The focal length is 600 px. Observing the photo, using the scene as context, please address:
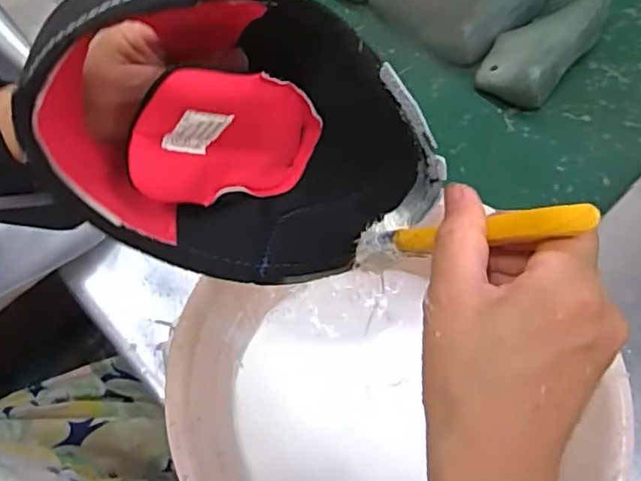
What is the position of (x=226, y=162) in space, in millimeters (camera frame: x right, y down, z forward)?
(-50, -41, 318)

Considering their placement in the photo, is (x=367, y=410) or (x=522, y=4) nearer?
(x=367, y=410)

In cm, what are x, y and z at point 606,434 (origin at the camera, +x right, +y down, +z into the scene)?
(18.6, 12.7, 40.3)

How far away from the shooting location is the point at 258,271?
1.084 feet

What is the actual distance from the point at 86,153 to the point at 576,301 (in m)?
0.224

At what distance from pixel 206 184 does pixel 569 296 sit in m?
0.179

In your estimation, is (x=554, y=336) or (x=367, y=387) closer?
(x=554, y=336)

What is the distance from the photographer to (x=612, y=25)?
819 mm

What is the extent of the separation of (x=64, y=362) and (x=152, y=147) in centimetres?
40.2

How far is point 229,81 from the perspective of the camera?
27.2 centimetres

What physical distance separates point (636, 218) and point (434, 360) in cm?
48.2

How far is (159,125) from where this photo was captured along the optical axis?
0.279 metres

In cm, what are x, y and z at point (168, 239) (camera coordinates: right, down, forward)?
(-7.8, 0.0, 30.5)

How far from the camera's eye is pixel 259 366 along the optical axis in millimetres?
519

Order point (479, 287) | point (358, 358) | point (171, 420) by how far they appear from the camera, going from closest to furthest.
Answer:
point (479, 287)
point (171, 420)
point (358, 358)

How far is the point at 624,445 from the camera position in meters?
0.398

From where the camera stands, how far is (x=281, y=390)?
51.2 centimetres

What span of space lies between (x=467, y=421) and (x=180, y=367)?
0.798ft

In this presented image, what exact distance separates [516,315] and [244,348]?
1.059 ft

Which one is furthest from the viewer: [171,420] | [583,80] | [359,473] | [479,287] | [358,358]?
[583,80]

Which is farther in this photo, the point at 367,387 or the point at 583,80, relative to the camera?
the point at 583,80

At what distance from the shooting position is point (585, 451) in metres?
0.400

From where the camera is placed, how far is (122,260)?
23.08 inches
